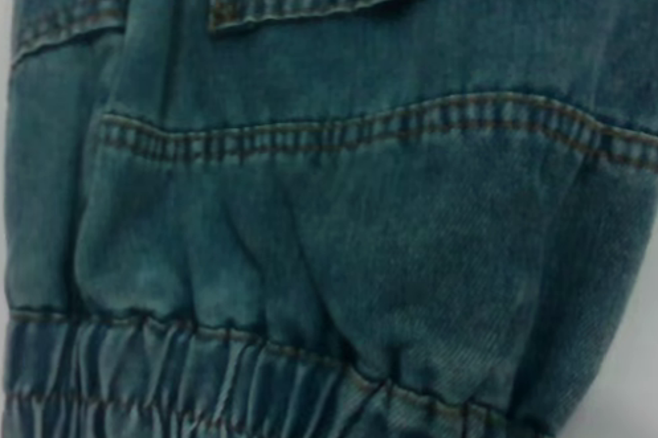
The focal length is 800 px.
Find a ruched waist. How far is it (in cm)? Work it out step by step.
Position in the image: (268, 413)
Edge pixels: (7, 397), (511, 422)
Size in the image = sqrt((511 - 7)^2 + (422 - 397)^2) = 505 px
Actual size ≈ 13.0 cm
Distance from the camera = focal length * actual size / size in the image = 800 * 13.0 / 505 = 20.6 cm
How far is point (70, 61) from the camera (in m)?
0.233
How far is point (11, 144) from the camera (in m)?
0.235
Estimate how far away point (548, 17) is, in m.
0.191
